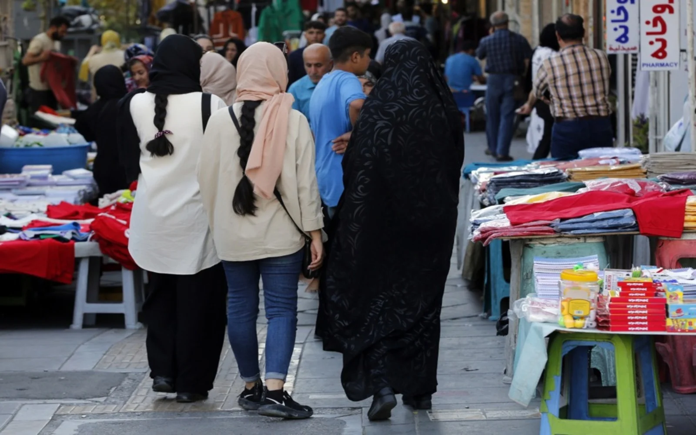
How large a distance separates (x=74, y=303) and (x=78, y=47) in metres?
26.9

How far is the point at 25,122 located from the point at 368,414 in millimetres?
20833

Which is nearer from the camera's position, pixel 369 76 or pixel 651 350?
pixel 651 350

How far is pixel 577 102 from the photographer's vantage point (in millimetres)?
17500

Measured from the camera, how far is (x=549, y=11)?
37812 millimetres

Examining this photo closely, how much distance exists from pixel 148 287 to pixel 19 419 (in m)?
6.38

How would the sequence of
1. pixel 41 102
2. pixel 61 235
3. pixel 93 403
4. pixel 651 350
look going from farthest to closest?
pixel 41 102 > pixel 61 235 > pixel 93 403 > pixel 651 350

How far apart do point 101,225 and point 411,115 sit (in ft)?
17.0

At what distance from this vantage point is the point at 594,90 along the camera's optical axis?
1745cm

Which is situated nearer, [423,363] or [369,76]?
[423,363]

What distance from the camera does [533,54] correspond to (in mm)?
26719

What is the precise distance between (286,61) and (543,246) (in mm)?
1546

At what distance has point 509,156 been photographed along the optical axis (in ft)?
98.2

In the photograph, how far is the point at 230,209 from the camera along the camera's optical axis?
34.1 feet

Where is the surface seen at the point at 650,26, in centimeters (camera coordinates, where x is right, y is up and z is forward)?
(213, 134, 1634)

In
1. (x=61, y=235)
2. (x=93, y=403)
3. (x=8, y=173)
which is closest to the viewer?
(x=93, y=403)

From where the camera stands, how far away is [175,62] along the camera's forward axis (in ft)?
36.2

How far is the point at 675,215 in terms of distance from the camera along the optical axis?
1055 cm

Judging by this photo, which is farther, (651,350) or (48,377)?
(48,377)

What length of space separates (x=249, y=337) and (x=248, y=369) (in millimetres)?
242

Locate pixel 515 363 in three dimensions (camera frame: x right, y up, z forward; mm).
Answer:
(687, -599, 9500)

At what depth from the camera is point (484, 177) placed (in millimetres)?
14633

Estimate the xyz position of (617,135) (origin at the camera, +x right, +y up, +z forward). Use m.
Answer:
(2.84, 0.86, 24.45)
